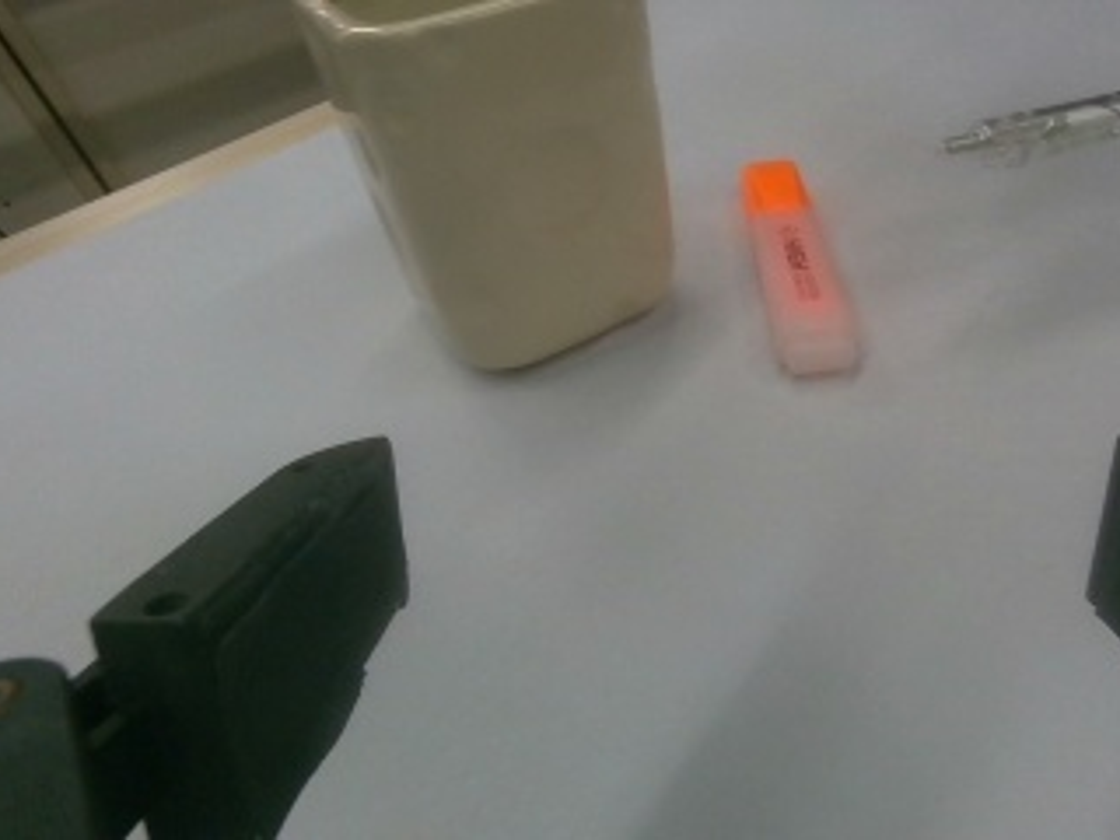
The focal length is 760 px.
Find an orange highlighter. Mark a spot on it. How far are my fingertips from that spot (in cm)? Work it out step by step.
Where the fingertips would meet: at (734, 471), depth: about 11.4 cm
Orange highlighter: at (813, 330), depth: about 22.9 cm
Forward = object depth - fingertip depth = 22.9 - 11.4 = 11.5 cm
Right of the fingertips: about 3.4 cm
Down from the fingertips: about -3.5 cm
Straight-line distance = sqrt(forward^2 + right^2 + down^2) = sqrt(11.5^2 + 3.4^2 + (-3.5)^2) = 12.5 cm
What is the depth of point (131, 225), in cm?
35.4
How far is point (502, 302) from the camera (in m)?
0.223
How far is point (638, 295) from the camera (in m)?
0.250
